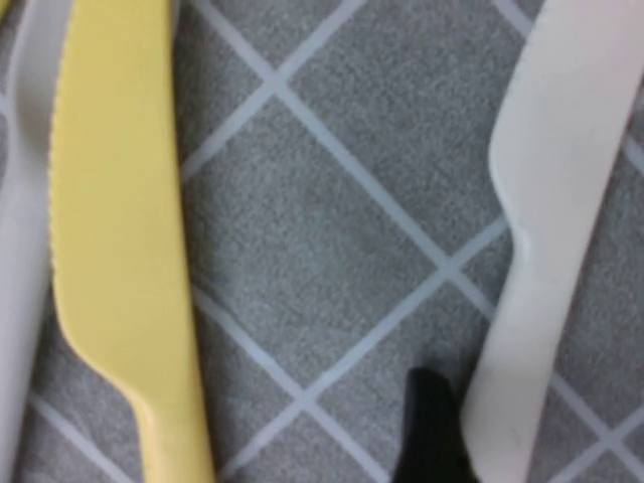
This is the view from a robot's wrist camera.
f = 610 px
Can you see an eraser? Nope.
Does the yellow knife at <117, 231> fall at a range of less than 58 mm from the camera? Nope.
